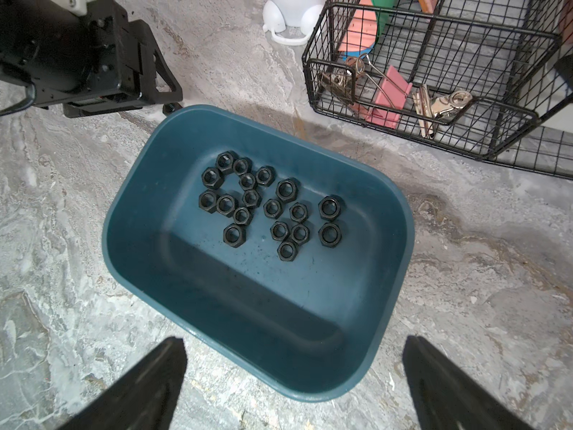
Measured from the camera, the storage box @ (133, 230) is 23.7 centimetres away.
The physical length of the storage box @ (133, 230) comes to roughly 24.6 centimetres.
